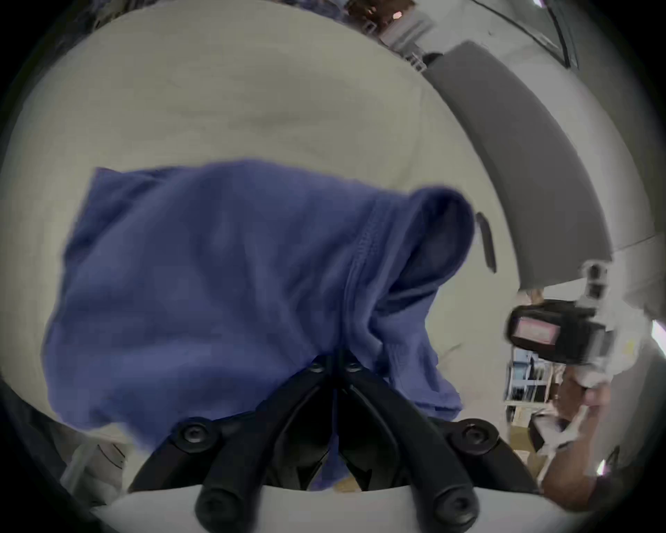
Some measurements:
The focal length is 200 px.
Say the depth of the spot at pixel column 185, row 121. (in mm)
118 mm
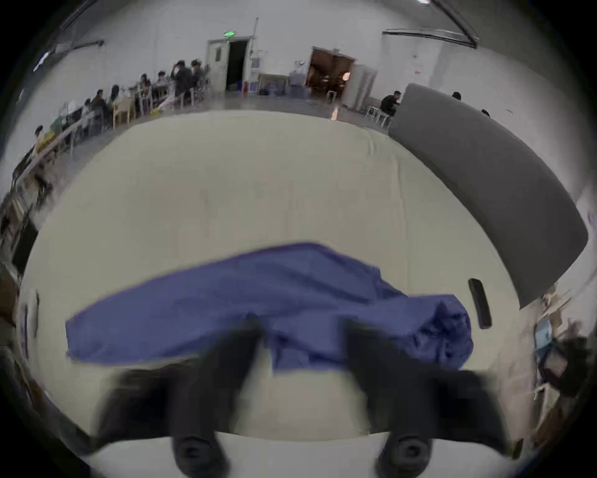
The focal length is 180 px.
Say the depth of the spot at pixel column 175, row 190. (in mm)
341 mm
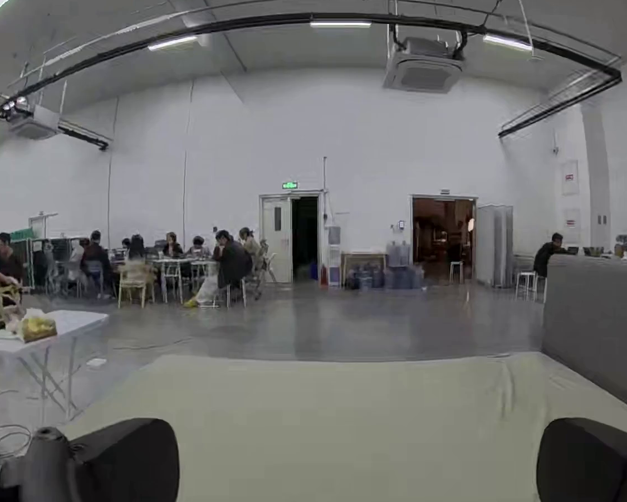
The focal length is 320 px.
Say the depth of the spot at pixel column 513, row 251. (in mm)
5749 mm
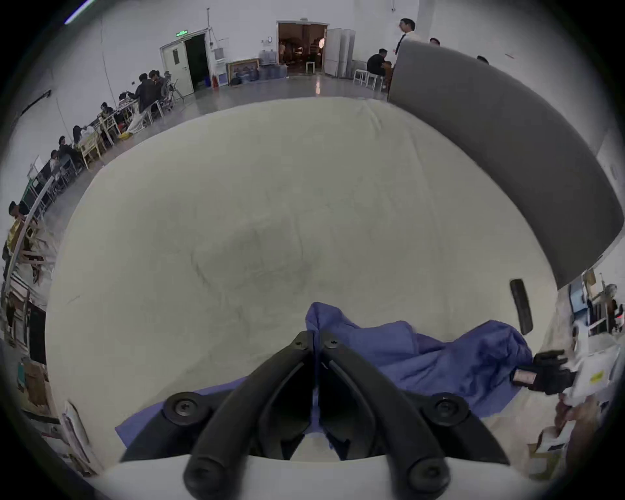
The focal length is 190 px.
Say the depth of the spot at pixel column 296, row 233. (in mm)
380 mm
